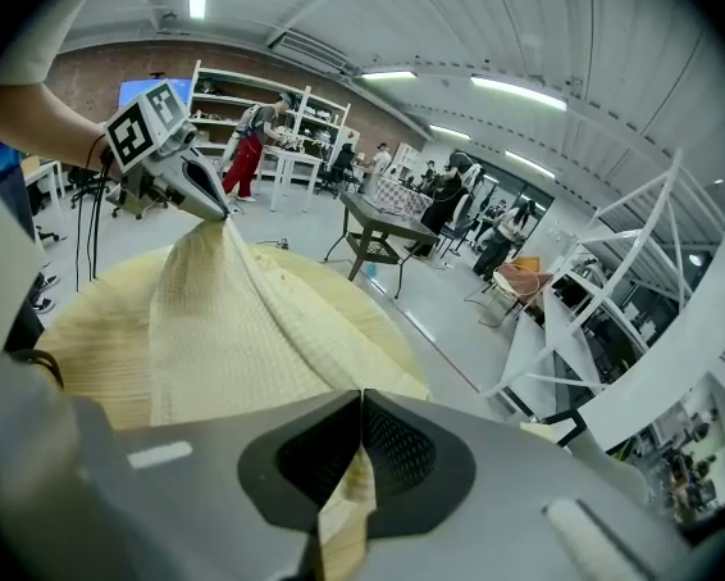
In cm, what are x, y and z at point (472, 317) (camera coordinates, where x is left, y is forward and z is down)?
(-127.0, 205.7, 30.8)

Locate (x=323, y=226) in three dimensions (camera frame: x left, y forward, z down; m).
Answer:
(0.519, 2.490, -0.853)

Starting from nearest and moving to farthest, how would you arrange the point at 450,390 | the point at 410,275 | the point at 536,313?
the point at 450,390 → the point at 410,275 → the point at 536,313

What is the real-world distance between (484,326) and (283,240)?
7.538 feet

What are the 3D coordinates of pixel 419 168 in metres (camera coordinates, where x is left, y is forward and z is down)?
(-1.818, 5.530, -3.923)

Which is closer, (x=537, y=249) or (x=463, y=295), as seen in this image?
(x=463, y=295)

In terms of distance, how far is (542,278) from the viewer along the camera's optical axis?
82.03 inches

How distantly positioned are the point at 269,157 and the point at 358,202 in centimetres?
369.6

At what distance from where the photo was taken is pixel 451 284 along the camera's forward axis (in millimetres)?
2553

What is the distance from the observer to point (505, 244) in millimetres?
2908

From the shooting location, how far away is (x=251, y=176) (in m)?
2.29

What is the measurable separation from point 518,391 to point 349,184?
5.07 metres

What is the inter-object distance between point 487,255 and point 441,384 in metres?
2.92

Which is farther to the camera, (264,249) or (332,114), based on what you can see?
(332,114)

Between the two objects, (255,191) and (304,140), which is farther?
(304,140)

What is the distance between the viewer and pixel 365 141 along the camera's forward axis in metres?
4.45

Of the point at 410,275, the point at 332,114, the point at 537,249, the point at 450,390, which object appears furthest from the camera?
the point at 537,249

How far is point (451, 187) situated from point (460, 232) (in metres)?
0.95

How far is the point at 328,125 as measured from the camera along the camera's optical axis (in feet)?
11.15

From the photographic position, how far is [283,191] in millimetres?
3030

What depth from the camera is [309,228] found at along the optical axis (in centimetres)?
227.6

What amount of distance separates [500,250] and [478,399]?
2.85m

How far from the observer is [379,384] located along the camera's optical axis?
0.742ft
